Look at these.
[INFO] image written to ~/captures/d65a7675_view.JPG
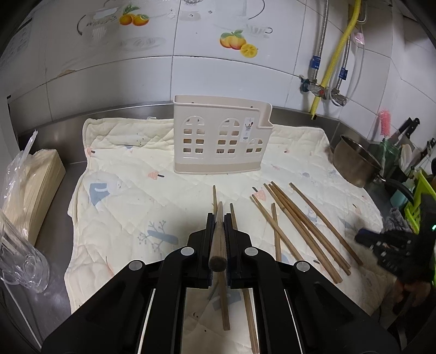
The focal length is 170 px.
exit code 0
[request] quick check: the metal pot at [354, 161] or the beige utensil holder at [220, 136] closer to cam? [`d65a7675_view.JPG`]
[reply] the beige utensil holder
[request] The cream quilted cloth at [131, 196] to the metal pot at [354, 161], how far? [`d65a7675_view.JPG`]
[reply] about 54.5 centimetres
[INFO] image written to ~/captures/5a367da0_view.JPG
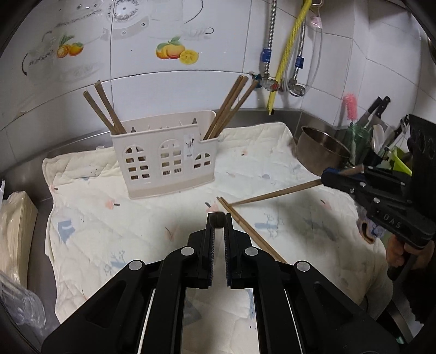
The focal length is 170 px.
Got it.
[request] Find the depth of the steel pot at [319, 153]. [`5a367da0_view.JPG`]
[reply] about 39.0 centimetres
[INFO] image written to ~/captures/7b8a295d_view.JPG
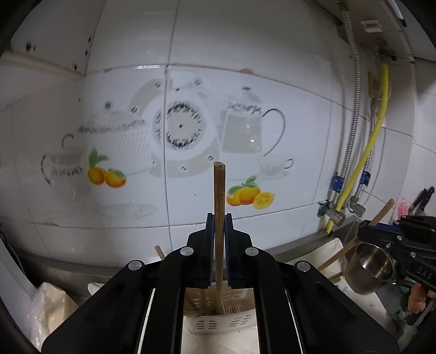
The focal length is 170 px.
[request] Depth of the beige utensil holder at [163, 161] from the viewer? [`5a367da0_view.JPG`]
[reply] about 27.9 centimetres
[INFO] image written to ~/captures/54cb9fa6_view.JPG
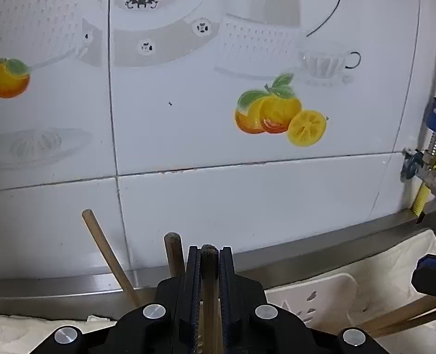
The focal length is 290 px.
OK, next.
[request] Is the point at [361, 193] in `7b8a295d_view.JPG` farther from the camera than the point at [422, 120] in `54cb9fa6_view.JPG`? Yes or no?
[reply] yes
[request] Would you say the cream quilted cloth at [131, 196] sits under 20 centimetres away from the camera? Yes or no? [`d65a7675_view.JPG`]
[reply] no
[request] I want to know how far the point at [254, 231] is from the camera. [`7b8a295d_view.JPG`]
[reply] about 33.3 centimetres
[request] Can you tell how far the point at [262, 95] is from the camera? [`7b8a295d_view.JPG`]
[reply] about 23.5 centimetres
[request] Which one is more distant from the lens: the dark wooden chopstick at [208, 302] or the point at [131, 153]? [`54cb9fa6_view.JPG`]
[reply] the point at [131, 153]
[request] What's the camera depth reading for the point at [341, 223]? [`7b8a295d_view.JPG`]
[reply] about 32.4 centimetres
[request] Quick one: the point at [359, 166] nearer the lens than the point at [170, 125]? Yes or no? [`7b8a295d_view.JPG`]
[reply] no
